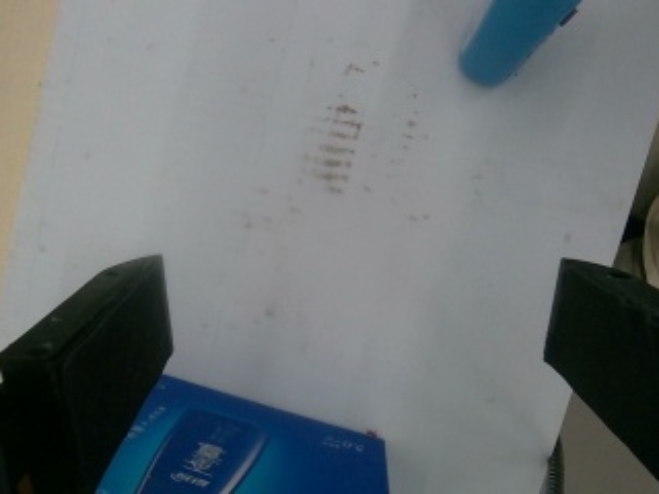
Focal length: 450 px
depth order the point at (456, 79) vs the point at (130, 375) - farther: The point at (456, 79)
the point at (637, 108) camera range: 36.1 cm
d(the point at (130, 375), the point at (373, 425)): 34.1 cm
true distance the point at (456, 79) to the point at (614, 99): 12.6 cm
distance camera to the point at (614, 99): 36.2 cm
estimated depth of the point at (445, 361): 38.0 cm
